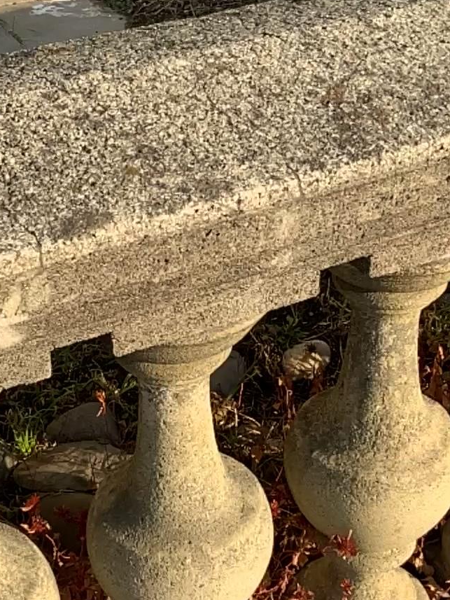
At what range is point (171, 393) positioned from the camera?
3.52 feet

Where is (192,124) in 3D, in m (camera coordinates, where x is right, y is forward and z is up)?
(-0.02, 0.84, 0.13)

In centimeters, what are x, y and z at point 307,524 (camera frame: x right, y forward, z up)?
(10, 130, -26)

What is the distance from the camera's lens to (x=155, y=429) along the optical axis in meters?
1.10

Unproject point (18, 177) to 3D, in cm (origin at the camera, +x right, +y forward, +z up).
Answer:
(-14, 78, 9)

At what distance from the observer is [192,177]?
2.60 ft

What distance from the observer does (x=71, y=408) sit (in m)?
1.78

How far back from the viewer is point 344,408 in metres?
1.25

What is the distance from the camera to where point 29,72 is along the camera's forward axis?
0.90 m

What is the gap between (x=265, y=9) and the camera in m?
1.02

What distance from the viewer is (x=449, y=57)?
95 centimetres

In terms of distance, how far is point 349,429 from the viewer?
124 cm
